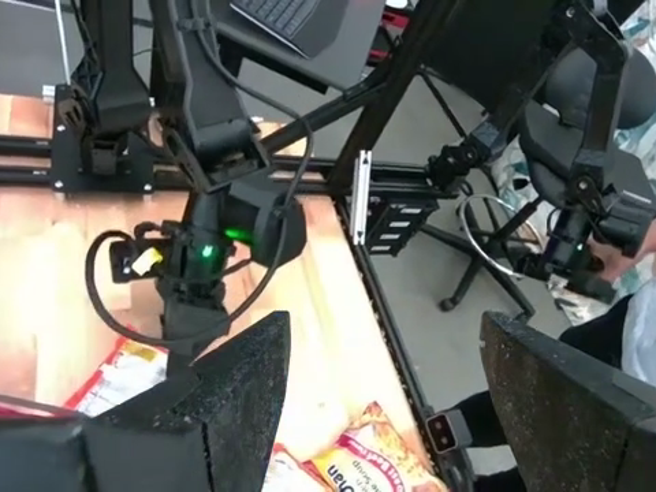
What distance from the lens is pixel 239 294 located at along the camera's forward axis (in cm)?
61.0

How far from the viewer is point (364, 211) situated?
74.6cm

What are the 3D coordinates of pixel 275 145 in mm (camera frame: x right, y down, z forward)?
(-78, -150, 664)

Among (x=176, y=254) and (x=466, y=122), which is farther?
(x=466, y=122)

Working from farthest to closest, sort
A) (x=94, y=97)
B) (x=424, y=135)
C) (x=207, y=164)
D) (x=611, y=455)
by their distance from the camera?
(x=424, y=135) > (x=94, y=97) > (x=207, y=164) > (x=611, y=455)

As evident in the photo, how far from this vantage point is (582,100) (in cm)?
169.5

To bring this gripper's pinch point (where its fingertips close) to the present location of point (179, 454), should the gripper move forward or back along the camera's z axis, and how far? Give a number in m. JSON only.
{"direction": "back", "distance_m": 0.058}

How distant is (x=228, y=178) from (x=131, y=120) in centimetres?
21.4

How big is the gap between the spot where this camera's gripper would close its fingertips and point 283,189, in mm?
304

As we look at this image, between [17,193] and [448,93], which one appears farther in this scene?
[448,93]

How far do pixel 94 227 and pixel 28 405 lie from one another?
26.5cm

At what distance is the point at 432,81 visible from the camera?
129.79 inches

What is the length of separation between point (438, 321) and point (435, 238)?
0.48 m

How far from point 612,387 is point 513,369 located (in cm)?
2.3

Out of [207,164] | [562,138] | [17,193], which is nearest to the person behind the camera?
[207,164]

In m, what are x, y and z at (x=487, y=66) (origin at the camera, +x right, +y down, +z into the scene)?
(1.172, -1.323, 3.213)

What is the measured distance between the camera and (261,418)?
81 mm

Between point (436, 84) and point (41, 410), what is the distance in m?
3.47

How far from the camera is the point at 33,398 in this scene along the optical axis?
451mm

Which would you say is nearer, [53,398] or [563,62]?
[53,398]

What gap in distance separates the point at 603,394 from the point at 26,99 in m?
0.82

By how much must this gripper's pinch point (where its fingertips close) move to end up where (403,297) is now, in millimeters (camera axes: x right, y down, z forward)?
(319, 204, 1819)

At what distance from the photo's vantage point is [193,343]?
1.336 ft

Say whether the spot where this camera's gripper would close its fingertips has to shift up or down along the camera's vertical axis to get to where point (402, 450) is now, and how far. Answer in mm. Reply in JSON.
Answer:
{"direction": "down", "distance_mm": 221}

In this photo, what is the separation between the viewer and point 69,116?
0.55 metres

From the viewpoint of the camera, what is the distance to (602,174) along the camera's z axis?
550 mm

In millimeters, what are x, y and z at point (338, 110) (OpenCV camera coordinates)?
(15, -195, 637)
